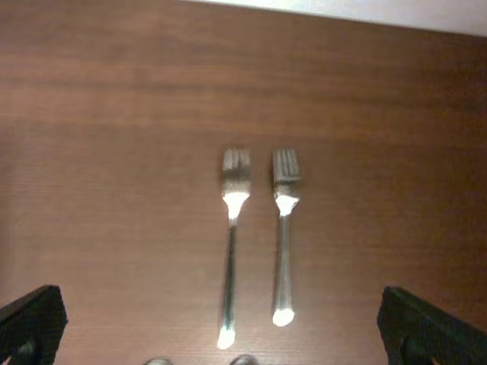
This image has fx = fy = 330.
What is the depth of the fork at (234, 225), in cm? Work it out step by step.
True size ≈ 20.4 cm
Endpoints: (231, 344), (237, 149)
Size in pixels = sqrt((237 - 231)^2 + (344 - 149)^2) = 195 px
Depth = focal length * true size / size in pixels = 330 * 20.4 / 195 = 34.5 cm
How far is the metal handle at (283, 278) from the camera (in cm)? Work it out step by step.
True size ≈ 11.8 cm
Endpoints: (283, 215), (283, 325)
Size in pixels = 325 - 215 = 110 px
Depth = focal length * true size / size in pixels = 330 * 11.8 / 110 = 35.4 cm
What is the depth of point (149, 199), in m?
0.340
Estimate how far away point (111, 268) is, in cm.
32.9
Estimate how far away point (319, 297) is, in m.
0.358
